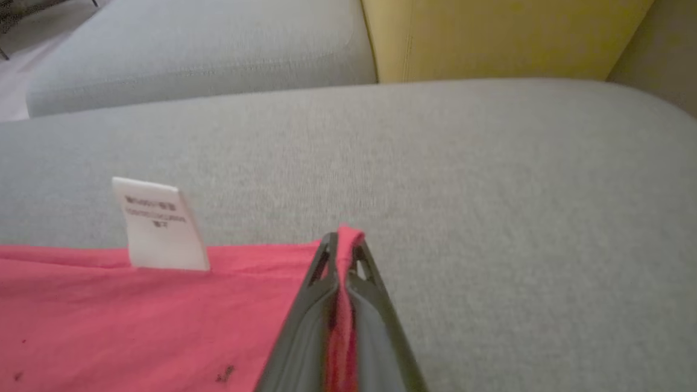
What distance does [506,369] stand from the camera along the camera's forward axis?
0.122 meters

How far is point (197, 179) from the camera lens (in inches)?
7.91

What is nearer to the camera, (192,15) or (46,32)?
(192,15)

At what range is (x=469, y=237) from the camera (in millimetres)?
164

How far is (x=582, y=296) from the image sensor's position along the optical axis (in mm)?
142

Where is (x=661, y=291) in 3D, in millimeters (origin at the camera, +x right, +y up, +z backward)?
(156, -47, -143)

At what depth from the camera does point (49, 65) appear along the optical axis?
451 millimetres

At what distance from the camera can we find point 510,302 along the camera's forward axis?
0.460ft

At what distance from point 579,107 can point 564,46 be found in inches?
6.45

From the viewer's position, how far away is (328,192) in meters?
0.189

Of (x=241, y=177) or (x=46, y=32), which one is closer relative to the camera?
(x=241, y=177)

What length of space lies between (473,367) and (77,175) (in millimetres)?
285

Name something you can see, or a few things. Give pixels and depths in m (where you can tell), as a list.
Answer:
- red cloth (104, 314): 0.133 m
- white care label (158, 226)

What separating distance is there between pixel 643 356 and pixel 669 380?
13mm

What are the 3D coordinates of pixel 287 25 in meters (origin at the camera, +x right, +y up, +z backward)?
(-0.090, 0.254, -0.457)

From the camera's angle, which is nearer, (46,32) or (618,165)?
(618,165)

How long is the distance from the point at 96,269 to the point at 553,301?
23.1 cm

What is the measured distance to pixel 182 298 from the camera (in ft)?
0.450
